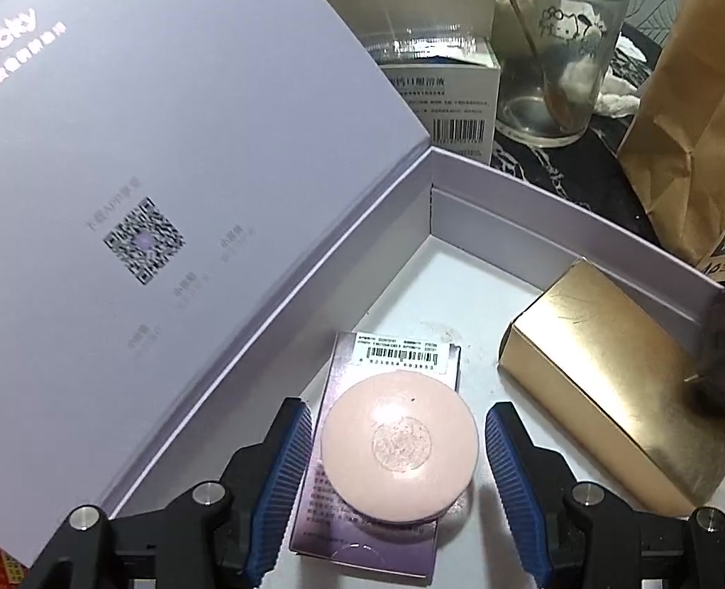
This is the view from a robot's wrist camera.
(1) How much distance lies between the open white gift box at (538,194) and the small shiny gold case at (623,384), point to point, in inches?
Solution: 3.1 in
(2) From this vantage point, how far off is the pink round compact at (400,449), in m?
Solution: 0.128 m
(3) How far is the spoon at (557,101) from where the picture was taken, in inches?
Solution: 8.8 in
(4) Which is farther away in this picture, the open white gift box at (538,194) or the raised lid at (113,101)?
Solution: the open white gift box
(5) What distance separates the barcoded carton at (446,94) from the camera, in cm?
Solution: 20.1 cm
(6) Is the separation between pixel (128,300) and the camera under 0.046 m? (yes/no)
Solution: no
